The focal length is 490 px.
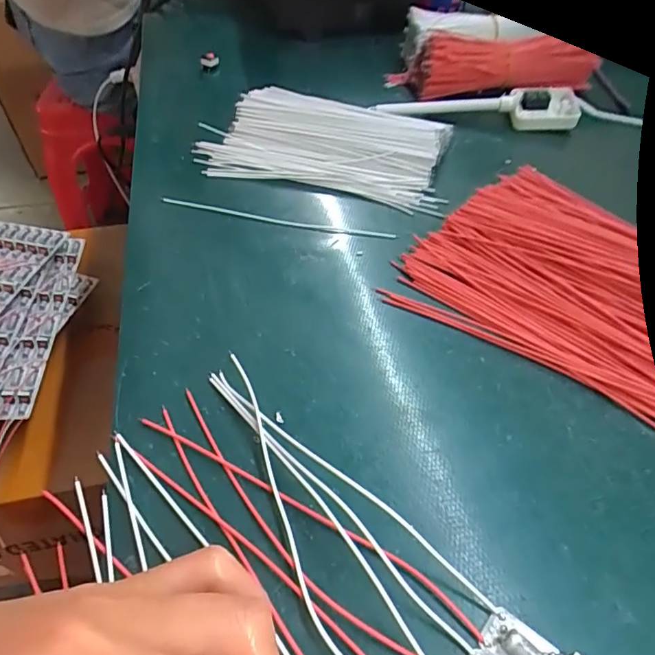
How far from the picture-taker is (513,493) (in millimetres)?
186

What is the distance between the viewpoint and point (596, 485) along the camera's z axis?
7.45 inches

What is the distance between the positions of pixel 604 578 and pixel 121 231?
74.7 cm

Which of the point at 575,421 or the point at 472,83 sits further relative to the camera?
the point at 472,83

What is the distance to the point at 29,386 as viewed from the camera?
1.728ft

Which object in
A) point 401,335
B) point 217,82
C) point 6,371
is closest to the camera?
point 401,335

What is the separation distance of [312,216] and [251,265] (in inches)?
2.12

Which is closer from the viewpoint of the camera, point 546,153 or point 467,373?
point 467,373

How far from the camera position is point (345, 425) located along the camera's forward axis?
0.204 m

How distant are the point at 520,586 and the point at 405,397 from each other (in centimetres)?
8.1

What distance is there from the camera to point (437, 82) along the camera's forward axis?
41.4 centimetres

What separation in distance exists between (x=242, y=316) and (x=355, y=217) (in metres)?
0.109

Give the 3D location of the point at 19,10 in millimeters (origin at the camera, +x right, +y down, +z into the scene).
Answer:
(-605, -622, 960)

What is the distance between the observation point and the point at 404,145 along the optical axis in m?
0.349

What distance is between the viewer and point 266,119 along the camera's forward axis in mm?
366

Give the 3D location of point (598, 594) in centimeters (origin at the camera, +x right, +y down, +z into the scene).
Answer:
(9.0, 8.9, 16.3)

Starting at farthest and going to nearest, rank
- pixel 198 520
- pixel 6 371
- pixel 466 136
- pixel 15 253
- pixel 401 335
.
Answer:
pixel 15 253 → pixel 6 371 → pixel 466 136 → pixel 401 335 → pixel 198 520

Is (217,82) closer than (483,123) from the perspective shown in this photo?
No

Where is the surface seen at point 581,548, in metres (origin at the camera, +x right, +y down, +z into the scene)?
(0.089, 0.078, 0.172)

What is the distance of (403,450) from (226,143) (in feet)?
0.857

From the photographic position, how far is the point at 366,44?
58.3 cm

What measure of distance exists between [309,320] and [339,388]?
4.4 centimetres

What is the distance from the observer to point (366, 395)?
0.214m
